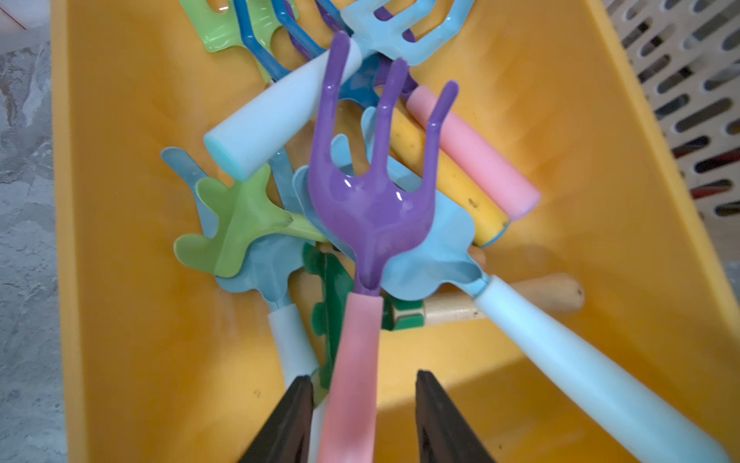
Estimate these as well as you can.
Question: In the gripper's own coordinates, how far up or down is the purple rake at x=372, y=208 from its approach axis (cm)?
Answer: up 4.8 cm

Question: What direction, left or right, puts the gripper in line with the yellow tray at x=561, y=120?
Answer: right

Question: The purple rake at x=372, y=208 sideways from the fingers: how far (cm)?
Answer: right 0.4 cm

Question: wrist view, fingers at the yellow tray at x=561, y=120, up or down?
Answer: up

